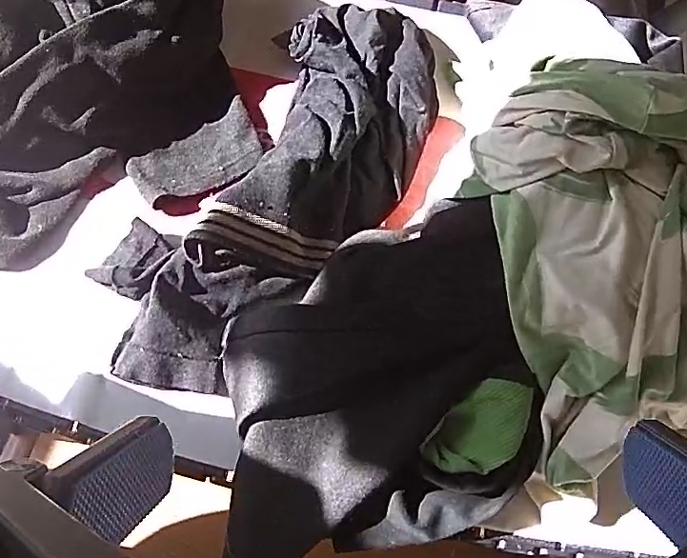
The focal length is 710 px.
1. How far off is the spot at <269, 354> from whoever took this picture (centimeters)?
About 45.6 centimeters.
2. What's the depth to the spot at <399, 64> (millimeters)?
About 622 millimeters.
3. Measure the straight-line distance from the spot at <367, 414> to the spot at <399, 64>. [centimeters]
About 32.9 centimeters.
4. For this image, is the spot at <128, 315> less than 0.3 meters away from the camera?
No.
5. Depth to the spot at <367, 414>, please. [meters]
About 0.456 meters.
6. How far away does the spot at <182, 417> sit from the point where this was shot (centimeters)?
About 48.7 centimeters.
